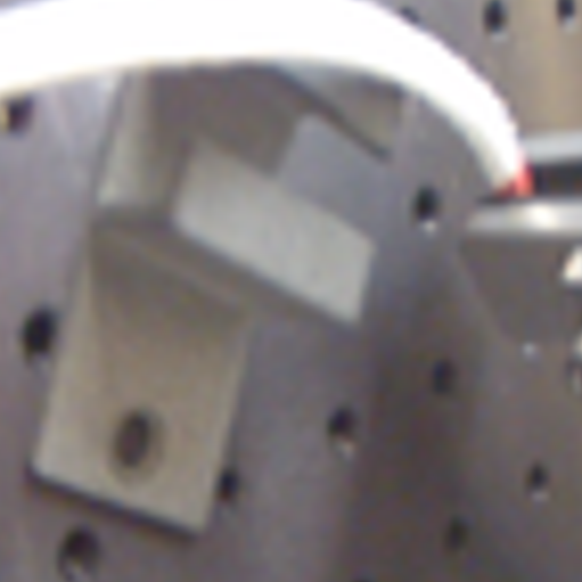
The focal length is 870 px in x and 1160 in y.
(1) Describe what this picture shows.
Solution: A blurry close-up shows an angled grey metal piece with a hole in it on a surface dotted with holes, with a thick white curved strip across the top.
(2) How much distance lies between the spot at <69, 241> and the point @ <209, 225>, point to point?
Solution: 1.1 inches
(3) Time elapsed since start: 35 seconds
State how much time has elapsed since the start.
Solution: 35 seconds have elapsed since the start.
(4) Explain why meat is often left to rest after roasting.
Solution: Resting helps the meat hold on to its juices when it is cut.
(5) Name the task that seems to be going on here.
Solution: Possibly handling or routing a white cable
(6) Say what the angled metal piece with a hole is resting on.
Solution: It is on a grey surface dotted with small round holes.
